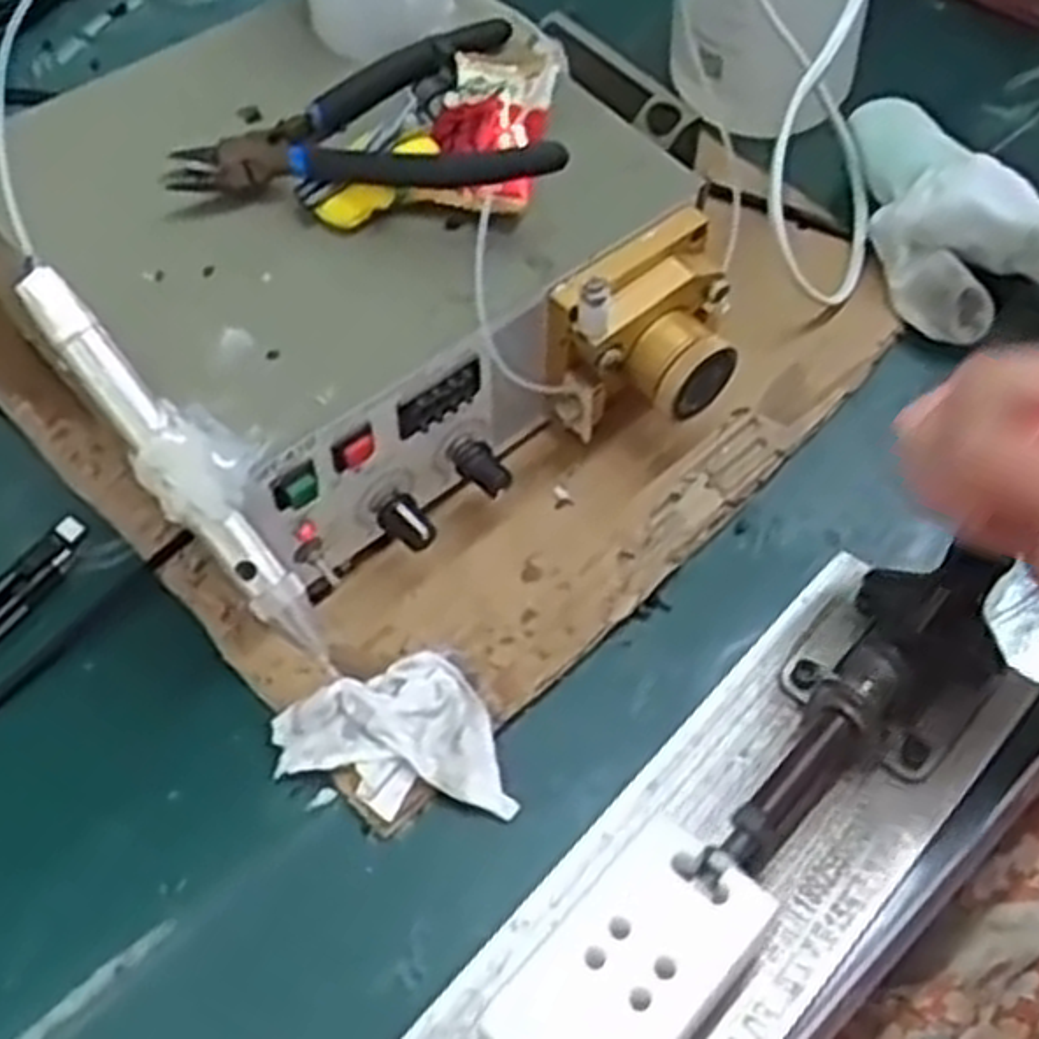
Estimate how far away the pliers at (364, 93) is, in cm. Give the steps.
Opposite edges: (168, 187), (568, 156)
Physical size across the view ≈ 12.5 cm
Size in the image = √((568 - 168)² + (187 - 156)²) = 401 px
Focal length ≈ 1280 px
Depth = focal length × physical size / size in the image = 1280 × 12.5 / 401 = 39.9 cm
